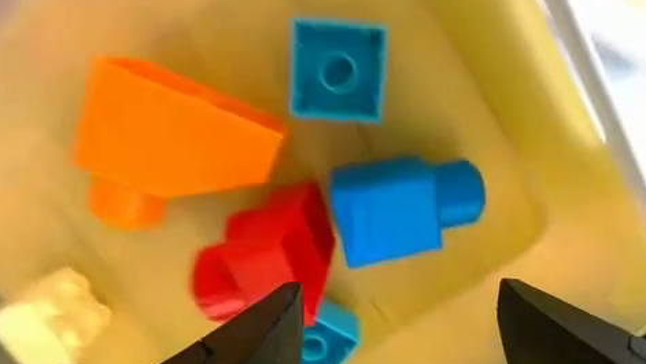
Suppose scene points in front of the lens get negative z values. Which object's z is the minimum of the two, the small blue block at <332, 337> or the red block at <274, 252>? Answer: the small blue block
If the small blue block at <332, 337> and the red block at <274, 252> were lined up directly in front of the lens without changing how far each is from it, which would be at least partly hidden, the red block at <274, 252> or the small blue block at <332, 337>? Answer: the small blue block
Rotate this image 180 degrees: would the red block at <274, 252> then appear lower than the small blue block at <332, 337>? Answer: yes
